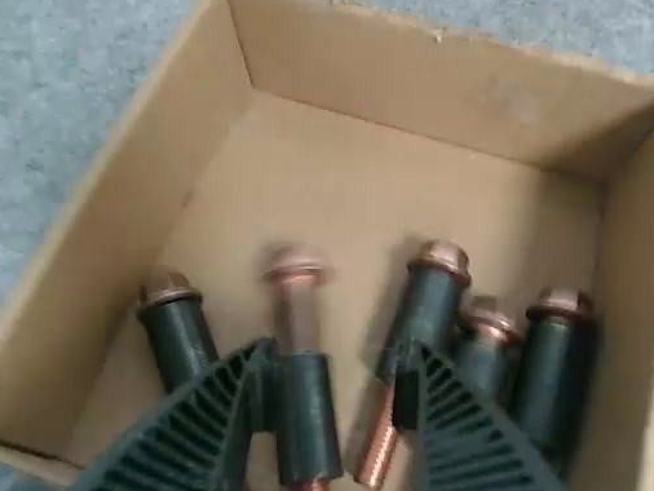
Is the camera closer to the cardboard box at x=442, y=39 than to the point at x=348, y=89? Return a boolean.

True

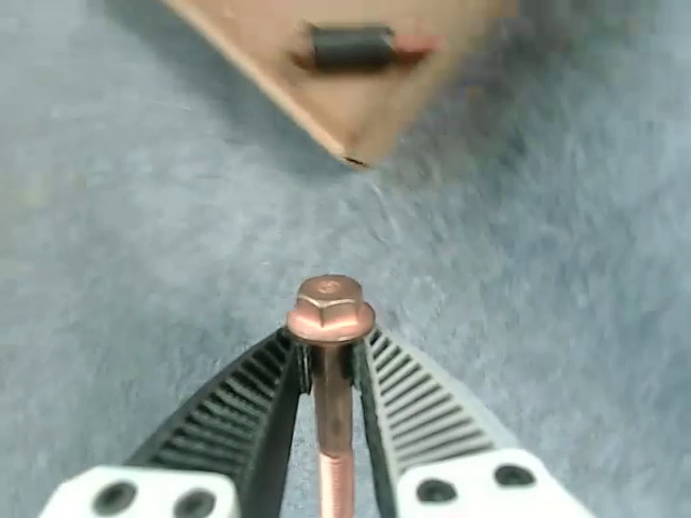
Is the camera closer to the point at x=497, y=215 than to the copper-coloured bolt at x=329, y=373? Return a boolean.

False

